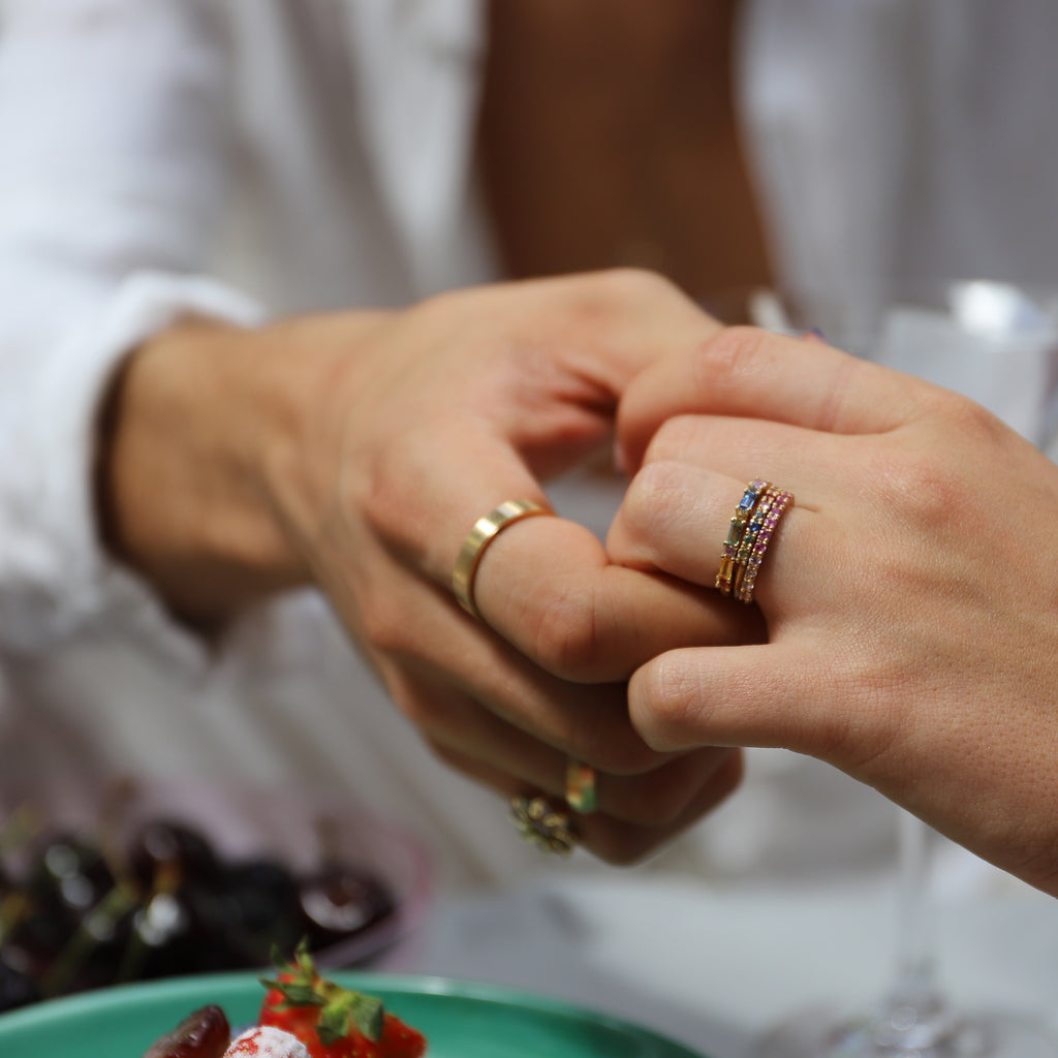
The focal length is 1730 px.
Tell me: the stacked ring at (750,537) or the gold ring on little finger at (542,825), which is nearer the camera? the stacked ring
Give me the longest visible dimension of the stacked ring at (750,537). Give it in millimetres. about 18 mm
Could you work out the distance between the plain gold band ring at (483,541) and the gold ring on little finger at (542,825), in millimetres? about 67 mm
